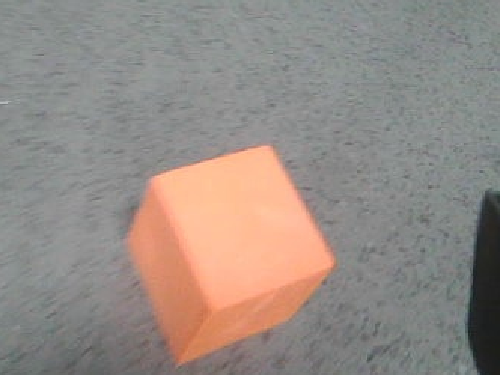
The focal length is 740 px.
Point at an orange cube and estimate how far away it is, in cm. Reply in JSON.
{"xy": [228, 246], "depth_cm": 29.1}
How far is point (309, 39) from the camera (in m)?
0.473
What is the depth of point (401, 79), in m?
0.472
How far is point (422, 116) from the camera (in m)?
0.456
